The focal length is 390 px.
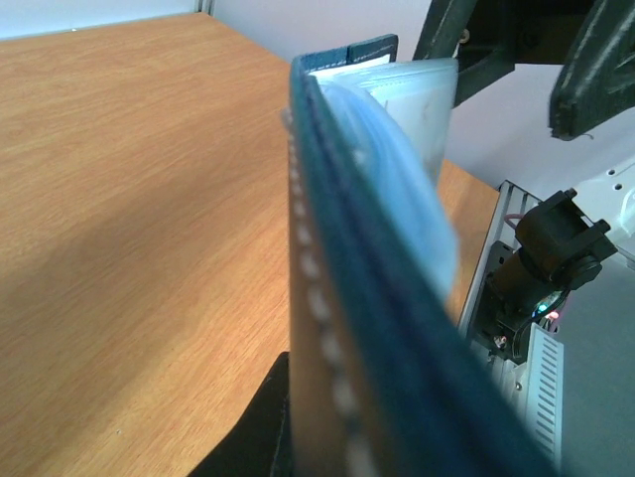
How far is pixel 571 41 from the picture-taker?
0.491ft

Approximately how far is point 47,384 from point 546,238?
467 mm

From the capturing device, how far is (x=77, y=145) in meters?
0.441

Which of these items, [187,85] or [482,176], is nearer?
[187,85]

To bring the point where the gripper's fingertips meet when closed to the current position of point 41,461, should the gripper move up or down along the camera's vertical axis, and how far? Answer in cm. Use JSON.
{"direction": "down", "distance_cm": 11.2}

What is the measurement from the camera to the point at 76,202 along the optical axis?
1.279ft

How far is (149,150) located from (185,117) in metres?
0.094

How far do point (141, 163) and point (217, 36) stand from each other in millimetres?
422

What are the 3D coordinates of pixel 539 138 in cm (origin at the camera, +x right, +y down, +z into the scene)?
(38.7, -16.7, 66.4)

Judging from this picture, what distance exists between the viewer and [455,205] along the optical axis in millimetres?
621

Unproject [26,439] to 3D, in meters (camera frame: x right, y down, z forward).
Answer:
(-0.189, 0.134, 0.254)

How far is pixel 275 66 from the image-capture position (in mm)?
745

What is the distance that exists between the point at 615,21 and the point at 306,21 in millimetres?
752

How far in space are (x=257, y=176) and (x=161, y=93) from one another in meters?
0.204

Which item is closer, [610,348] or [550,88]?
[610,348]

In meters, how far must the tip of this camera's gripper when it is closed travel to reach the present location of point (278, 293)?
0.302

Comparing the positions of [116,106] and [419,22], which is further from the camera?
[419,22]

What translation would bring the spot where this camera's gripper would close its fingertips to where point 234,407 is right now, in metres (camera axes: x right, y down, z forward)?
(-0.064, 0.103, 0.213)

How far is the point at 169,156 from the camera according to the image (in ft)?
1.568

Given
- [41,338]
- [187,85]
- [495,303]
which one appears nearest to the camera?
[41,338]

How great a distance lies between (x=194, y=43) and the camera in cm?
69.9

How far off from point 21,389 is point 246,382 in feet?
0.523

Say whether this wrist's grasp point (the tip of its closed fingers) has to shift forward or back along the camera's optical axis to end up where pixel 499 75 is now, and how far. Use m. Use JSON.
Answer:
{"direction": "forward", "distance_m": 0.056}

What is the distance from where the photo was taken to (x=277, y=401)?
0.069m

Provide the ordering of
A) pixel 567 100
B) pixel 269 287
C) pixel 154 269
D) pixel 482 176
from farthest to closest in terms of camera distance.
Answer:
1. pixel 482 176
2. pixel 269 287
3. pixel 154 269
4. pixel 567 100

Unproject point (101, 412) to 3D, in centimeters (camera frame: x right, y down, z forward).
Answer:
(-15.3, 12.7, 27.7)

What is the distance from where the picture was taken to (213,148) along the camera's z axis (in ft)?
1.694
